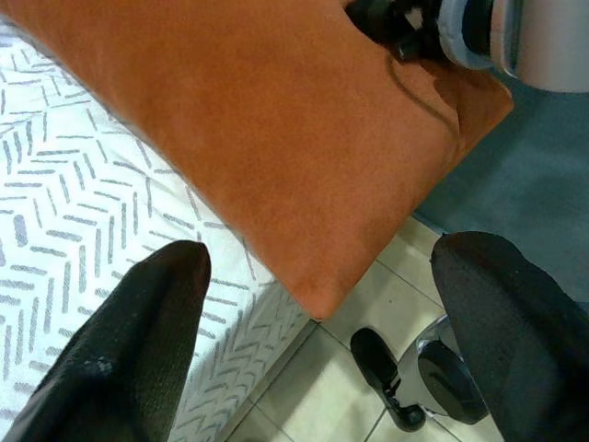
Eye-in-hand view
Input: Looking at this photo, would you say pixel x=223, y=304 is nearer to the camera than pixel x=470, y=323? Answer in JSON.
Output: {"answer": false}
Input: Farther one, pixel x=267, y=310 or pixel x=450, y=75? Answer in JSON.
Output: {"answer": "pixel x=267, y=310"}
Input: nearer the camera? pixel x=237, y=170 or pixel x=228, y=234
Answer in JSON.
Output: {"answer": "pixel x=237, y=170"}
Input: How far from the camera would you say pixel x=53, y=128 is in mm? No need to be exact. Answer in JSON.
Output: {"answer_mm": 367}
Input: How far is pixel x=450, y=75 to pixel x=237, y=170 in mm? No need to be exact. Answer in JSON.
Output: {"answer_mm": 170}
